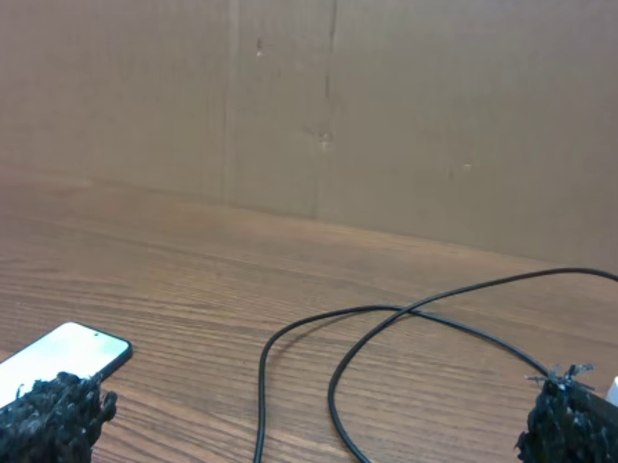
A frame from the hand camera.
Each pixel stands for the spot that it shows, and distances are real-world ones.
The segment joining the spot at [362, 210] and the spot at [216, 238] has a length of 0.207 metres.
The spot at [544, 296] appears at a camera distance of 0.504 metres.
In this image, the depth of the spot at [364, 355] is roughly 0.393 metres.
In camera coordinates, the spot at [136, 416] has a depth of 0.318 metres.
